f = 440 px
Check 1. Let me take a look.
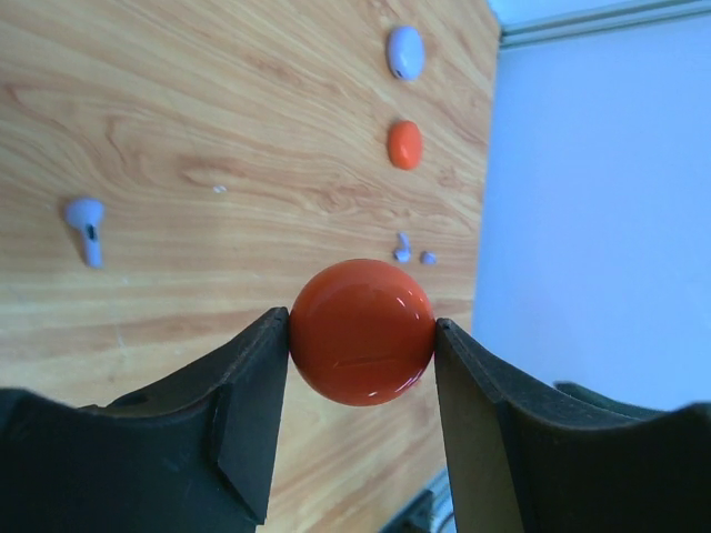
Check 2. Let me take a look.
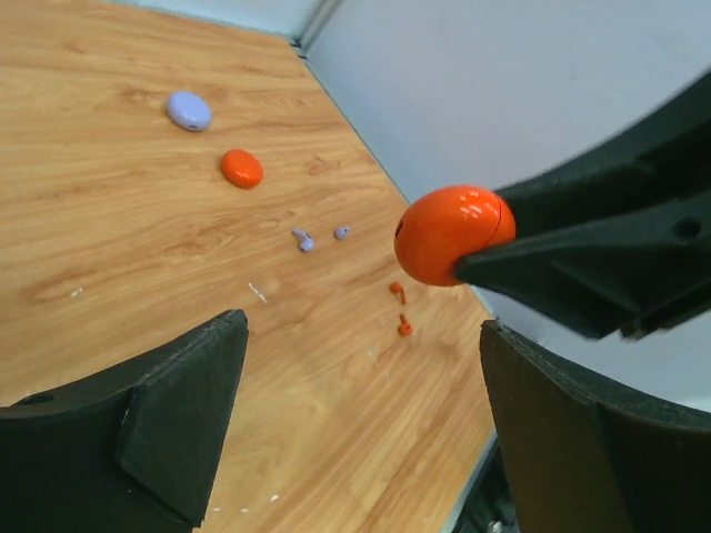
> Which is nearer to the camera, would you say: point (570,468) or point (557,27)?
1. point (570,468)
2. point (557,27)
1
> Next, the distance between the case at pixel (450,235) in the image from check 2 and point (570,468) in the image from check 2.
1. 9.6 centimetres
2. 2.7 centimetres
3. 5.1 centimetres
1
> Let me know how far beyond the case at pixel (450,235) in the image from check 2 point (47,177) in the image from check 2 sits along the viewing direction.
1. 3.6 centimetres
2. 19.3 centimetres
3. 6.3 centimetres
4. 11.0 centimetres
2
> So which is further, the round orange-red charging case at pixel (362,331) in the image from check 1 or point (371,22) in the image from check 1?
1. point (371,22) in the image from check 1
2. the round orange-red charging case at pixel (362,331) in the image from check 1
1
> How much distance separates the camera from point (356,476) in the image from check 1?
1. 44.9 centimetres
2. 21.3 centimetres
1
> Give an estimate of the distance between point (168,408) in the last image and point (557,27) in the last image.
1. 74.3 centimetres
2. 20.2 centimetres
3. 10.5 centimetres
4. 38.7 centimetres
1
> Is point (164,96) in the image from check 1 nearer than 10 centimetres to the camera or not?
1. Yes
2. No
2
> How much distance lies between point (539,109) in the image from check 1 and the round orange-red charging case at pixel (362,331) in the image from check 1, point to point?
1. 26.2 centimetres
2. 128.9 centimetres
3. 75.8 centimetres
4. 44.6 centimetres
3
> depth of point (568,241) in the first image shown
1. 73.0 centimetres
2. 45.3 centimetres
1
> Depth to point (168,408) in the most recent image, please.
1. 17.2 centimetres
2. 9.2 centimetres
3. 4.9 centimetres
2
